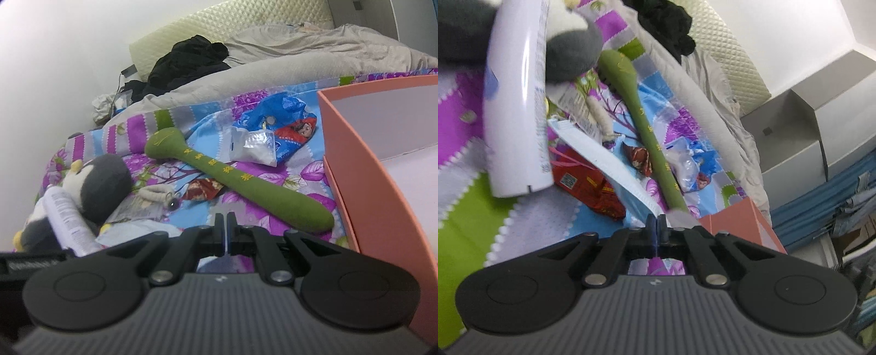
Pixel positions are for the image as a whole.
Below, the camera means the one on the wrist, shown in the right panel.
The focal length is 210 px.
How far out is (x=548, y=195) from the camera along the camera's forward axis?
7.43 inches

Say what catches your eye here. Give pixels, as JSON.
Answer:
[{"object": "mask", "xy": [605, 161]}]

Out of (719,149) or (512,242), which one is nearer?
(512,242)

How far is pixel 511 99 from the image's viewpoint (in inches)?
4.90

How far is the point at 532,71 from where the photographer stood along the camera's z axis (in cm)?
13.5

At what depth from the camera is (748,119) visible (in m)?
2.016

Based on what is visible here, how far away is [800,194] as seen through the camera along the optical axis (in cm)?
209.6

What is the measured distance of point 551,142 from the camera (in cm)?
21.3

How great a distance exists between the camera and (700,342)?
0.110 ft

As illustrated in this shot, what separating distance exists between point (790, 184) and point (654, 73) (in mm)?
2185

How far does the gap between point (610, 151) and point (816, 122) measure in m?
1.984

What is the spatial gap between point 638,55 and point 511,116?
0.422 meters

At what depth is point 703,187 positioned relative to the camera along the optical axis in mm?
497

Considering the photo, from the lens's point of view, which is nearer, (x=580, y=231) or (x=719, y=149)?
(x=580, y=231)

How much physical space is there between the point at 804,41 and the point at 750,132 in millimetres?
1288

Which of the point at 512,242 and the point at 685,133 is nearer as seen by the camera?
the point at 512,242

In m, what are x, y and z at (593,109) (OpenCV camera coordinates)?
(-0.094, -0.094, 0.291)

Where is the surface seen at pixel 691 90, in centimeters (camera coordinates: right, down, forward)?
(10.1, -23.5, 56.2)
